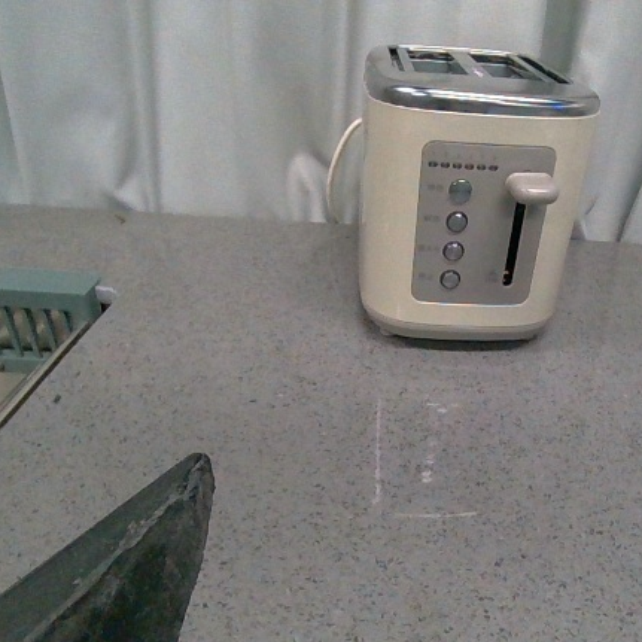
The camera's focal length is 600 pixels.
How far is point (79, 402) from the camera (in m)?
0.390
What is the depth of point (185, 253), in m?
0.597
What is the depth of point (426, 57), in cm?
50.8
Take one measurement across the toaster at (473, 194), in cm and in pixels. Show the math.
Real size ~ 14.9 cm
Edges: (362, 188), (576, 200)
Size in pixels = sqrt((576 - 362)**2 + (200 - 188)**2) = 214 px
